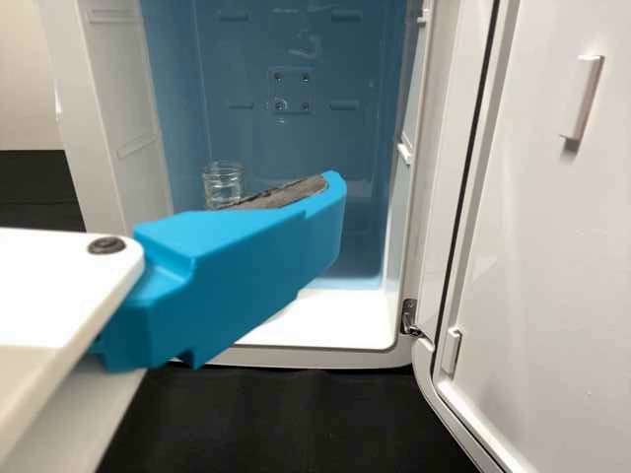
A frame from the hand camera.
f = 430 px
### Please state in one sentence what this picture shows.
A blue and white gripper extends in front of a small open refrigerator-like cabinet that holds a clear glass.

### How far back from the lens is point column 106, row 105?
Close to 30.0 centimetres.

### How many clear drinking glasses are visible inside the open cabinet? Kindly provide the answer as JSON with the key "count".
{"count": 1}

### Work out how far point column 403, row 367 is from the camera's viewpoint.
Point column 403, row 367 sits about 38.9 centimetres away.

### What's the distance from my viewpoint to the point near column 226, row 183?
34.1 centimetres.

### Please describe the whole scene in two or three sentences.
A small white cabinet resembling a mini refrigerator stands with its door open to the right, revealing a blue back wall and a clear glass inside. A bright blue gripper finger with a worn grey pad, attached to a white part, reaches in from the left. The cabinet rests on a dark surface.

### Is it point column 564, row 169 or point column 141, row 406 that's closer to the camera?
Point column 564, row 169 is closest.

